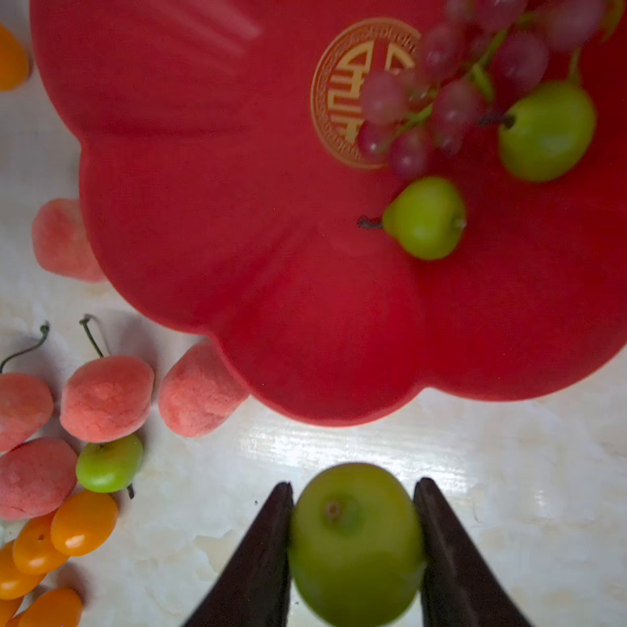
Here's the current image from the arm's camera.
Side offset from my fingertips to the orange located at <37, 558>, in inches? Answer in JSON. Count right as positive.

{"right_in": -7.4}

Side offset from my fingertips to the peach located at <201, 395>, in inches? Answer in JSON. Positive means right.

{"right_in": -2.7}

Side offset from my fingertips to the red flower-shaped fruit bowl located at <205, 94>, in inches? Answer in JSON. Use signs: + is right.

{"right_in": -2.7}

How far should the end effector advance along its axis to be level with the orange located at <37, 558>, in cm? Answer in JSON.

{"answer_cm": 6.3}

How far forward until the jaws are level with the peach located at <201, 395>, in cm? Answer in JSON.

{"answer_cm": 6.6}

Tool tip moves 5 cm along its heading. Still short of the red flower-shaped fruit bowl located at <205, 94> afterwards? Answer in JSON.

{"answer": true}

